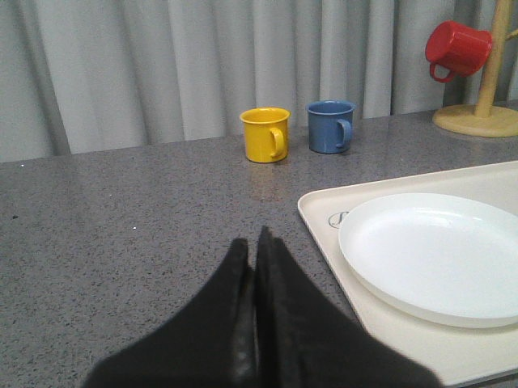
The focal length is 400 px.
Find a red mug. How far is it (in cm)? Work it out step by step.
Position in the image: (459, 48)
Edges: (427, 45), (484, 63)
Span in pixels = √((484 - 427)² + (63 - 45)²) = 60 px
Physical span ≈ 9.2 cm
Distance = focal length · physical span / span in pixels = 400 · 9.2 / 60 = 61.3 cm
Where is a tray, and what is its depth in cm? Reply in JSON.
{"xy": [464, 356], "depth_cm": 28.0}
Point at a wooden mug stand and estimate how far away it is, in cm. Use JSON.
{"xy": [486, 120], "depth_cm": 68.8}
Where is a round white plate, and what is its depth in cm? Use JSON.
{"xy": [435, 255], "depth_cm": 38.0}
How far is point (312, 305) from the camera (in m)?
0.080
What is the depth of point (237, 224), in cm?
45.9
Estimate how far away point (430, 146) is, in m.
0.632
